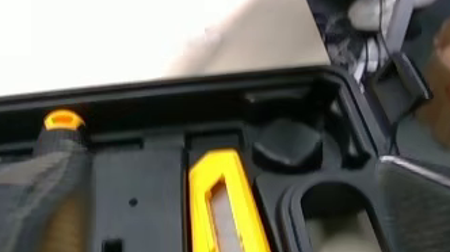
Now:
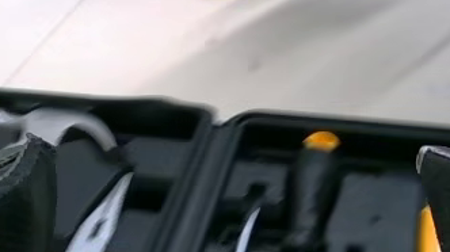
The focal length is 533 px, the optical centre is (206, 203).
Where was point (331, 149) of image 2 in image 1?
[76, 127]
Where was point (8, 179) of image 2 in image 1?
on the gripper
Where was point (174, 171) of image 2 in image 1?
out of view
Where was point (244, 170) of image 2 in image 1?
out of view
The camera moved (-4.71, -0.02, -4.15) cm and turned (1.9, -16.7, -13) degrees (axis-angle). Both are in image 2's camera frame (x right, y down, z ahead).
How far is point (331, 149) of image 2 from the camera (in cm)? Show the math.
Match in image 1: (76, 127)
Lens distortion: small
Corrected for the turn = (76, 127) rotated by (-1.9, 16.7, 13) degrees = (251, 137)
Shift in x = 251 - 331 = -80 px
Pixels from centre = 251 - 206 = 45 px
Depth = (focal length × move right - pixels from centre × move ahead) / shift = (533 × (-4.71) - 45 × (-4.15)) / (-80) = (-2510.43 - (-186.75)) / (-80) = -2323.68 / (-80) = 29.0 cm
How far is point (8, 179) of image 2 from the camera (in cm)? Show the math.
Match in image 1: it moves with the camera, so can't triangulate
Depth ≈ 7.3 cm
